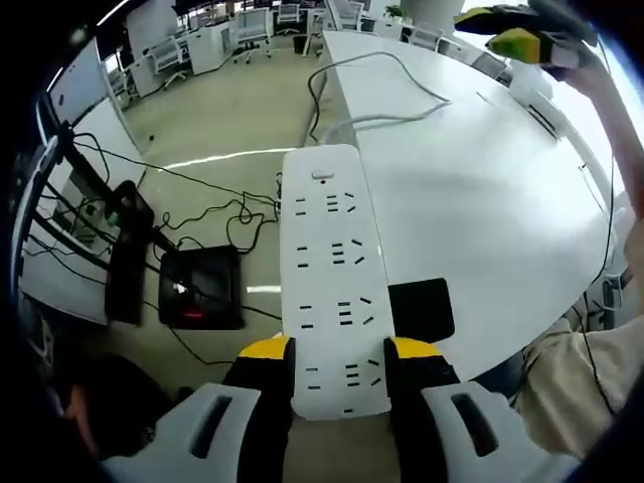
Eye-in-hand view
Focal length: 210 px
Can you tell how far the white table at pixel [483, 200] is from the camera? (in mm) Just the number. 213
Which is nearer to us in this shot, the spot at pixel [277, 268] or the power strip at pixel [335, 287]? power strip at pixel [335, 287]
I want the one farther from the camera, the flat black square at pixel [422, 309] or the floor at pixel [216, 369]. floor
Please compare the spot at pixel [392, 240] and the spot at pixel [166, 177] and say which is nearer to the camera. spot at pixel [392, 240]
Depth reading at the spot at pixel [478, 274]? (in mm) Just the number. 170
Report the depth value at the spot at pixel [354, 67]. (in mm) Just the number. 338
